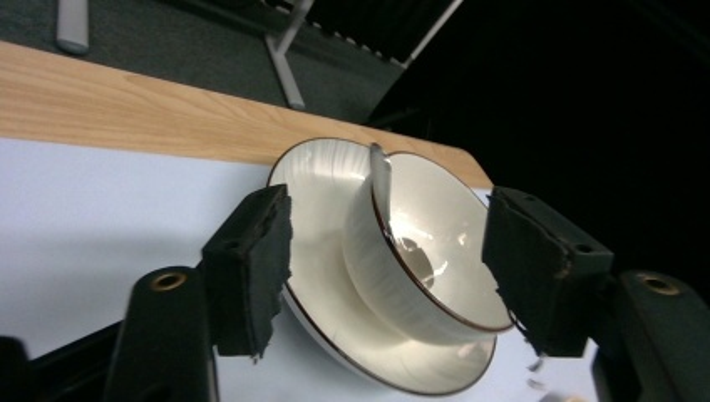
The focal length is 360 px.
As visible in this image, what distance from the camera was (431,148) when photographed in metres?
0.503

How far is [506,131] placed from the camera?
1.218 meters

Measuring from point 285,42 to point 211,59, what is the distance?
14.05 inches

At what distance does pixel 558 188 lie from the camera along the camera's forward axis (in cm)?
110.2

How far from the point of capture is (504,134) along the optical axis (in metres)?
1.224

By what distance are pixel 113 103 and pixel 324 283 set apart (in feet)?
0.599

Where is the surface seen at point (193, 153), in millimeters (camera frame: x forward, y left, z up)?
(251, 112, 33)

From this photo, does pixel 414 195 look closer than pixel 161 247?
No

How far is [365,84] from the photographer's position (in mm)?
2106

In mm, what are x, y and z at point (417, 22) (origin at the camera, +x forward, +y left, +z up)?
(2452, -424, 1211)

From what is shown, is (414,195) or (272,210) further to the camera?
(414,195)

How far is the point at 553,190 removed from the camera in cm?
111.0

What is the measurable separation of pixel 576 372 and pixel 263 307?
35.9cm

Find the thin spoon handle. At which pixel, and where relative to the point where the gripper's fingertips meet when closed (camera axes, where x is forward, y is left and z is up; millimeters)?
[380, 181], offset (72, -4, 17)

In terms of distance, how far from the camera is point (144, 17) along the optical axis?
131.9cm

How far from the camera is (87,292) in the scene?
0.147 metres

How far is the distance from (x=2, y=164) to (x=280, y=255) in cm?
15.2

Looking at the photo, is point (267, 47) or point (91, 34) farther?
point (267, 47)
